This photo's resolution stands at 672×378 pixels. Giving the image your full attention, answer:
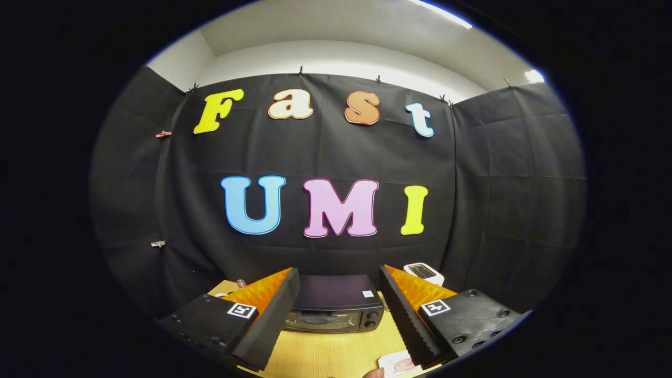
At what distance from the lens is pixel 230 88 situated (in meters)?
0.676

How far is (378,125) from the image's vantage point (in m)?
0.865

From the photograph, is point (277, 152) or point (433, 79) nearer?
point (277, 152)

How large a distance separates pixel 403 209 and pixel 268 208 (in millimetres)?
691

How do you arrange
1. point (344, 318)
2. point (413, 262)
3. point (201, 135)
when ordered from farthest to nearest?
point (413, 262)
point (201, 135)
point (344, 318)

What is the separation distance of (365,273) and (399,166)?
69.5cm

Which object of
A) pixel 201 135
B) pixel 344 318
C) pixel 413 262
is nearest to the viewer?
pixel 344 318

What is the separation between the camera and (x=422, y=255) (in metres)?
0.910

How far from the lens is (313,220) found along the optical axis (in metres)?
0.797

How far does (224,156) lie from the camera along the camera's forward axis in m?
0.706

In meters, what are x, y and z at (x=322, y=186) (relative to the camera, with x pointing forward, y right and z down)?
(0.803, -0.083, -0.053)

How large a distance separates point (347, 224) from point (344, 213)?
6.7cm

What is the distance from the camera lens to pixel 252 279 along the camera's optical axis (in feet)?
2.415

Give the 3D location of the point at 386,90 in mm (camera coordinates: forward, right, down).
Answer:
(886, 296, -786)

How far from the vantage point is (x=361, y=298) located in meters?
0.443

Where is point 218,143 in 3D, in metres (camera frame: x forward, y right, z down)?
(0.694, -0.638, -0.314)

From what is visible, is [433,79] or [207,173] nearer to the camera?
[207,173]

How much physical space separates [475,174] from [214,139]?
156.8 centimetres

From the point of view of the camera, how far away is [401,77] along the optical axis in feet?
3.066

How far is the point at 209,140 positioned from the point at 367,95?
945 millimetres

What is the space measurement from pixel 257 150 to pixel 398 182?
2.434ft

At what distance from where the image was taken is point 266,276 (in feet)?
2.463
